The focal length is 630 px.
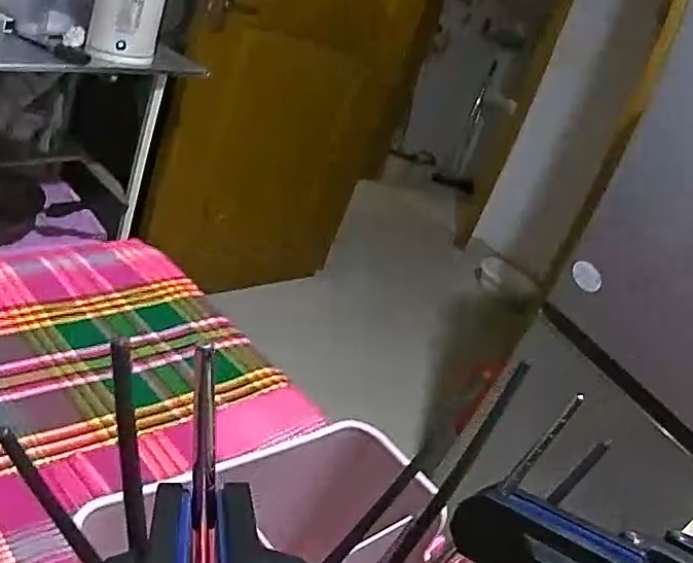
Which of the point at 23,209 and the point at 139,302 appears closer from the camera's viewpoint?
the point at 139,302

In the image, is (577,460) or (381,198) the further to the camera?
(381,198)

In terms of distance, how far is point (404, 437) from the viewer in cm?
170.7

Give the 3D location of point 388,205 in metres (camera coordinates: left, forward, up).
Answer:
(-0.224, 3.298, 0.396)

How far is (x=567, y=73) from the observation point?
107.59 inches

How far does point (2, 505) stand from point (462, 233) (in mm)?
3060

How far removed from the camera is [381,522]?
0.896ft

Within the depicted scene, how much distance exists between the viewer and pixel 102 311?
505 mm

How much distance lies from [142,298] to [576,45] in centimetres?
271.8

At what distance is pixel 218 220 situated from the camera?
175.1 cm

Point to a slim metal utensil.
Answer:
(204, 411)

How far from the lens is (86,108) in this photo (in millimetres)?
1527

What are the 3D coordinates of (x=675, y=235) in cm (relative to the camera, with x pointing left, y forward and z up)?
(-56.6, 97.4, 8.8)

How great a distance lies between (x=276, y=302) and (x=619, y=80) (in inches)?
72.71

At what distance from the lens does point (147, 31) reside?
1151 millimetres

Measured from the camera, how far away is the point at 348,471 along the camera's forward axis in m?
0.287

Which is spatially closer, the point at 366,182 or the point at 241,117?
the point at 241,117

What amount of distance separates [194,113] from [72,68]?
44.1 cm

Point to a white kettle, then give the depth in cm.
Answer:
(129, 4), 109.5 cm

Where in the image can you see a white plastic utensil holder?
[348,453]
